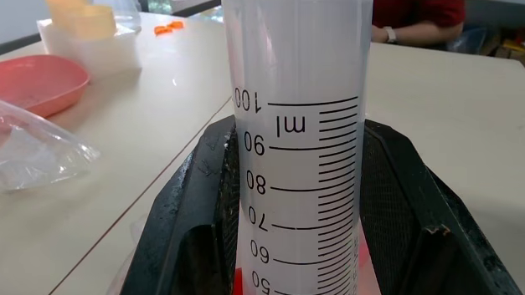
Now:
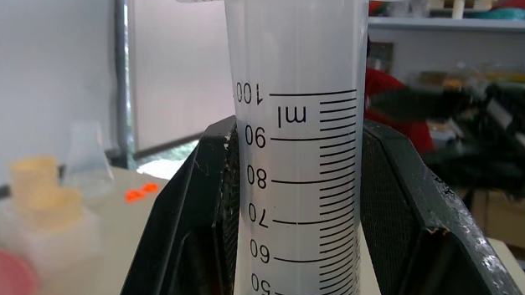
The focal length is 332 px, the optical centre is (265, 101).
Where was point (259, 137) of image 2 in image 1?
moved
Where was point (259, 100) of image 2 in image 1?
moved
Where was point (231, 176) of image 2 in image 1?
on the gripper
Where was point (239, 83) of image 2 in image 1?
moved
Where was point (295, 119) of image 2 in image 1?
moved
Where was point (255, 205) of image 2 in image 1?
moved
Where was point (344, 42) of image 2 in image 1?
moved
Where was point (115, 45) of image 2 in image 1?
out of view
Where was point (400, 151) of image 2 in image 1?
on the gripper
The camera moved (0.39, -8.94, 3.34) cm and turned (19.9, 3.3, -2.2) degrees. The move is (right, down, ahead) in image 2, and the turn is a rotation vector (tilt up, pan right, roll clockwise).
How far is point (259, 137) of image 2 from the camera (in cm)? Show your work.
Same point in image 1: it moved, so can't triangulate
Depth ≈ 8.2 cm
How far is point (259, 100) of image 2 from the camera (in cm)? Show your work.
Same point in image 1: it moved, so can't triangulate
Depth ≈ 8.0 cm
